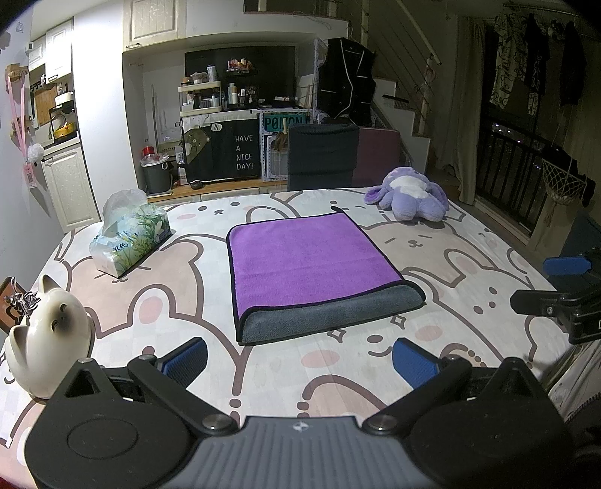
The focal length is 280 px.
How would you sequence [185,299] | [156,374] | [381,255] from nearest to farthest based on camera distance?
[156,374] < [185,299] < [381,255]

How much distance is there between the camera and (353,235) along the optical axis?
597mm

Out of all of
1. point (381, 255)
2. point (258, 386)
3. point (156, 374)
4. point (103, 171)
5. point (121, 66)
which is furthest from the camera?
point (103, 171)

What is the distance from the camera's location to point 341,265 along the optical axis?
1.683ft

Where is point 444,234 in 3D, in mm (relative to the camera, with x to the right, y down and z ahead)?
(358, -98, 625)

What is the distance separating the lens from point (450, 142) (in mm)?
2660

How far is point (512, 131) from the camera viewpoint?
197.6 cm

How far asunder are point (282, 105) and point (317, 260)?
2139 mm

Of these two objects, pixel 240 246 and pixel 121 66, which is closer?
pixel 240 246

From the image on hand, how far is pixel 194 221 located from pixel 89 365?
616 mm

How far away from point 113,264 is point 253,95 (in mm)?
1978

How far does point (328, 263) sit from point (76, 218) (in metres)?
2.514

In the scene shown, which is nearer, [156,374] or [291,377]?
[156,374]

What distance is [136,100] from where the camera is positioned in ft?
5.455

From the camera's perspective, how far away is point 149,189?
2.037m

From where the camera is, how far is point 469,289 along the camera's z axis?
1.538 feet

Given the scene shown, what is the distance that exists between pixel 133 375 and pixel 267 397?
0.839 ft

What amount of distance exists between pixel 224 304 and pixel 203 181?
6.634 ft

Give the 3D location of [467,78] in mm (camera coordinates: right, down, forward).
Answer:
(1837, -2143, 2086)

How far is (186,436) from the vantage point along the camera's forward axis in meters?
0.052

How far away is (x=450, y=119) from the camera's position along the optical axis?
248.1cm

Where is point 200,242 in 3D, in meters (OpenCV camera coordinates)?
(-0.211, -0.069, 0.571)

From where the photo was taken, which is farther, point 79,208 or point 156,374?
point 79,208
